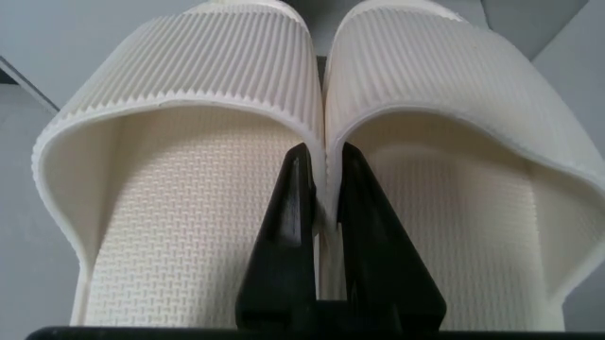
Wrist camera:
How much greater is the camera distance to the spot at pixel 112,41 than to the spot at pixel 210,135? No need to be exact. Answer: 0.15 m
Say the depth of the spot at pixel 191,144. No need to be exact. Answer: 0.13 m
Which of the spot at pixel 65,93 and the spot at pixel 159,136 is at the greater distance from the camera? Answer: the spot at pixel 65,93
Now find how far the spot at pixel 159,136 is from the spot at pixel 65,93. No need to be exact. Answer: 0.30 m
